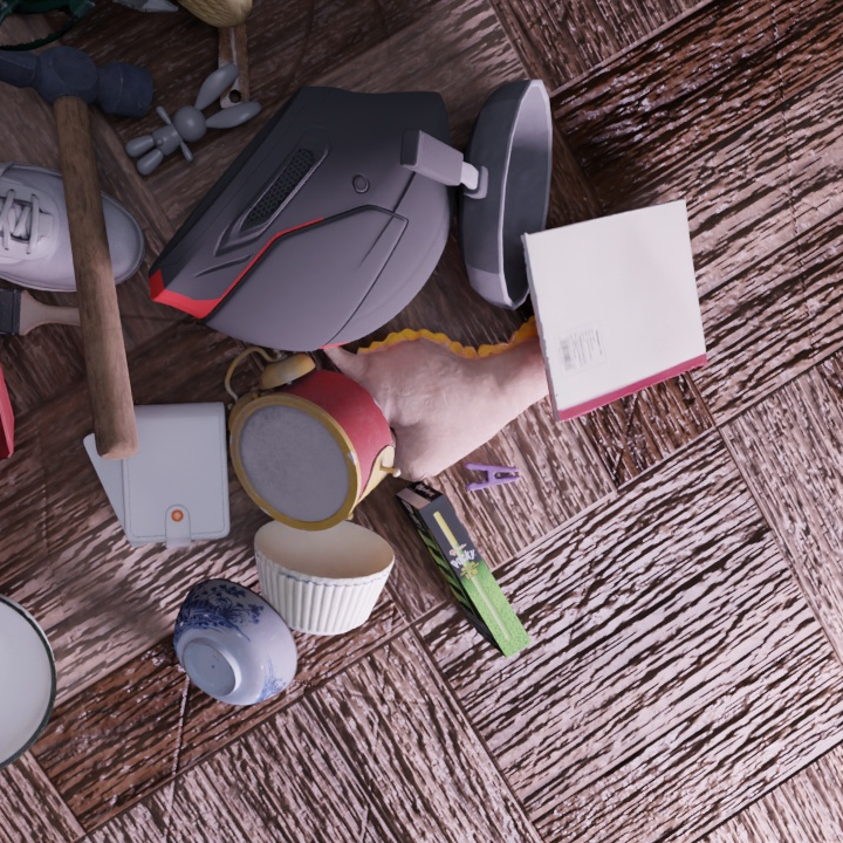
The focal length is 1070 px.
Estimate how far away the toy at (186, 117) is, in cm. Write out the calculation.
Edge pixels: (124, 148), (239, 70)
True span: about 11.1 cm
Span in pixels = sqrt((239 - 124)^2 + (148 - 70)^2) = 139 px
Distance from the camera = focal length * true span / span in pixels = 1070 * 11.1 / 139 = 85.4 cm
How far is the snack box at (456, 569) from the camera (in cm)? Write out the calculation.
Edge pixels: (414, 483), (515, 654)
True span: about 16.9 cm
Span in pixels = sqrt((515 - 414)^2 + (654 - 483)^2) = 199 px
Distance from the camera = focal length * true span / span in pixels = 1070 * 16.9 / 199 = 90.9 cm
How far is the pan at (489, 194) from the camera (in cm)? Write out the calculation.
Edge pixels: (507, 82), (507, 308)
True span: about 16.3 cm
Span in pixels = 308 - 82 = 226 px
Distance from the camera = focal length * true span / span in pixels = 1070 * 16.3 / 226 = 77.2 cm
